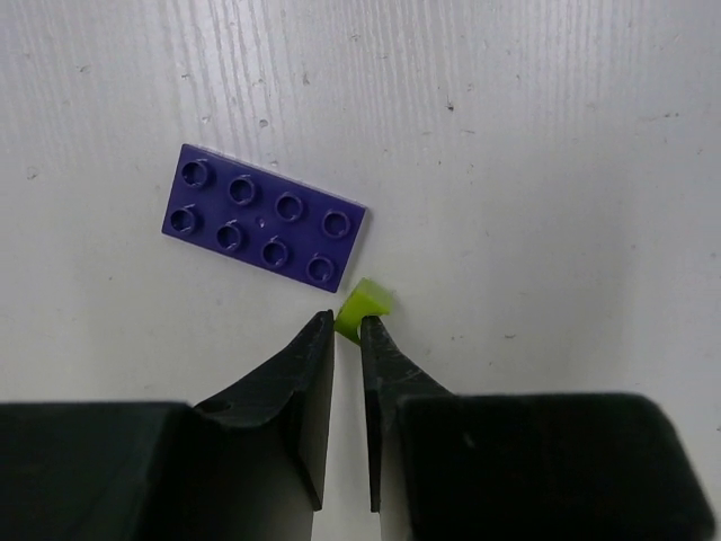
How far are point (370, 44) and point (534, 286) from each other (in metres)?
0.100

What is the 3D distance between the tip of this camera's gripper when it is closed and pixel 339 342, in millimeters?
18

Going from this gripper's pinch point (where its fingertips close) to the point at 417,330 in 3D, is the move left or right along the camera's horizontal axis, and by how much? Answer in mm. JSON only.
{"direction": "right", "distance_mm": 26}

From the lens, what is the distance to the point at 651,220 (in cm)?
15.2

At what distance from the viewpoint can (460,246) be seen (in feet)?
0.510

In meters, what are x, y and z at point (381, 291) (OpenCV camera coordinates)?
(0.006, 0.005, 0.156)

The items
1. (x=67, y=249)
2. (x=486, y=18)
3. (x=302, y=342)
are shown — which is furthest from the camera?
(x=67, y=249)

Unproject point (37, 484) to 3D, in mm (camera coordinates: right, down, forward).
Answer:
(-23, 15, 31)

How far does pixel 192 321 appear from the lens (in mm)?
165

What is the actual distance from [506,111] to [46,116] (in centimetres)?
15.4

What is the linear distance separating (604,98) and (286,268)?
11.9 cm

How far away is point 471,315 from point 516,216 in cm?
3.8

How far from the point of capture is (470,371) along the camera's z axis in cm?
16.7

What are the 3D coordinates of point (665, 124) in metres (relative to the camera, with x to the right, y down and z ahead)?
(0.099, -0.050, 0.144)

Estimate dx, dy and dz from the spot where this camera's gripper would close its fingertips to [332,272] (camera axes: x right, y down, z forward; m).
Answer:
(-0.004, -0.018, -0.001)

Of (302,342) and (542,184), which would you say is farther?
(542,184)

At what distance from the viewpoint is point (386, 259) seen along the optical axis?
0.157m

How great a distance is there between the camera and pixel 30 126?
0.487ft

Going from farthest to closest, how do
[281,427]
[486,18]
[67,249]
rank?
[67,249]
[486,18]
[281,427]

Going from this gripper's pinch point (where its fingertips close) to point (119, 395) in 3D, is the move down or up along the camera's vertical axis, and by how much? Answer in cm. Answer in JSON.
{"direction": "down", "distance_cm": 3.1}

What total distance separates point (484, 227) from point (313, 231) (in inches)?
2.33

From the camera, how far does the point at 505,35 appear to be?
138mm

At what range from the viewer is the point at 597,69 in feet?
0.460

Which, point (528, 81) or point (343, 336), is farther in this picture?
point (343, 336)

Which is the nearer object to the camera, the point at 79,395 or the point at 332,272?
the point at 332,272

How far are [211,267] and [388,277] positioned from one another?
0.064 metres

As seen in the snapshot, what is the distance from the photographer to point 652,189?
14.9 cm
